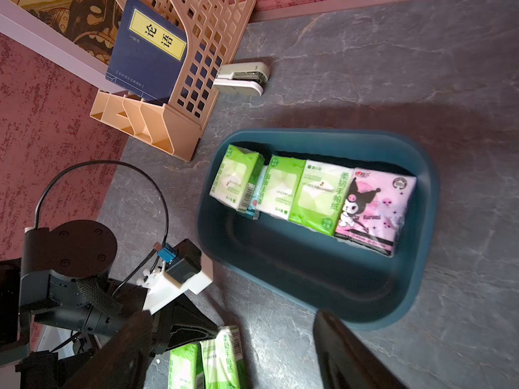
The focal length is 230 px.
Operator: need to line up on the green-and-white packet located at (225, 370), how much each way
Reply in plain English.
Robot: Shift it 0.6 cm left and 23.0 cm down.
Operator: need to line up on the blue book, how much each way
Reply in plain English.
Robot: Shift it 14.4 cm left and 12.5 cm up.
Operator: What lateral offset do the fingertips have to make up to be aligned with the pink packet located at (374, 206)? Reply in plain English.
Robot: About 14.0 cm right, I think.
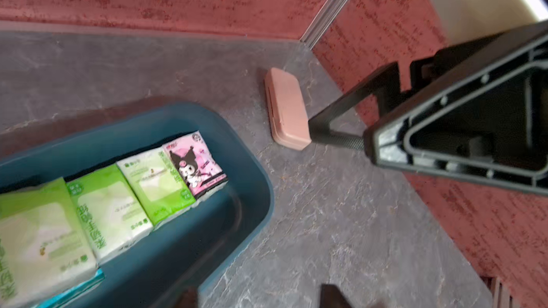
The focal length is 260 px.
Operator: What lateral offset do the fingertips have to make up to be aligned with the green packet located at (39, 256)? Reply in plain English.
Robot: About 14.6 cm left, I think.
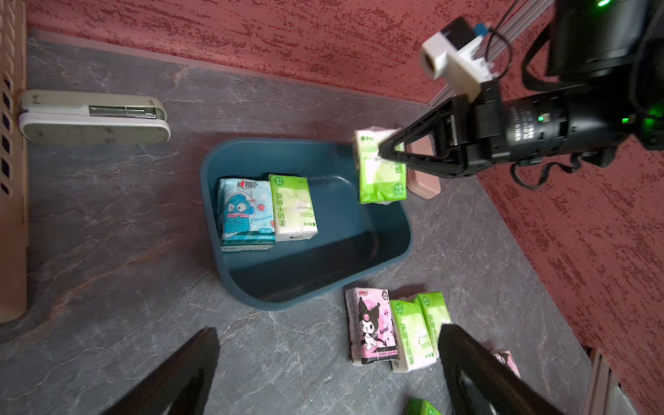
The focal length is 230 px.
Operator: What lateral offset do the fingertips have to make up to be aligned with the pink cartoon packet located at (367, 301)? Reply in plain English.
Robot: About 4.5 cm right, I think.
